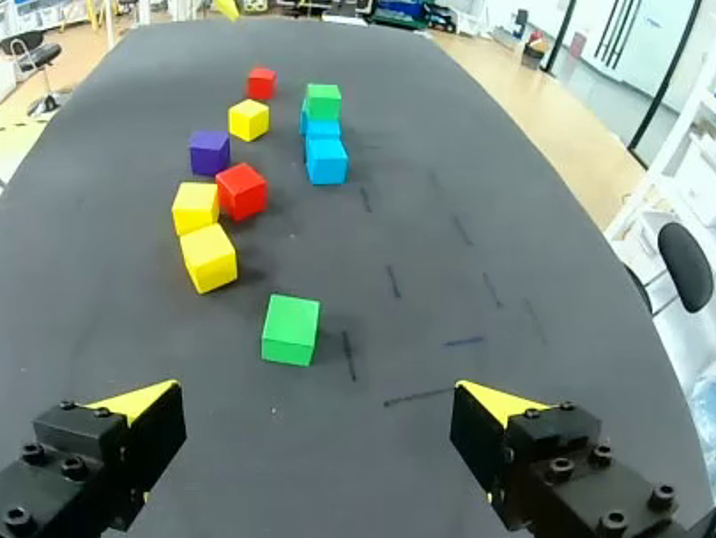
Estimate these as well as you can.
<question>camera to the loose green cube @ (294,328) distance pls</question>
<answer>approx. 20.7 cm</answer>
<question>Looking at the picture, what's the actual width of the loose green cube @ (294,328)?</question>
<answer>approx. 3.0 cm</answer>
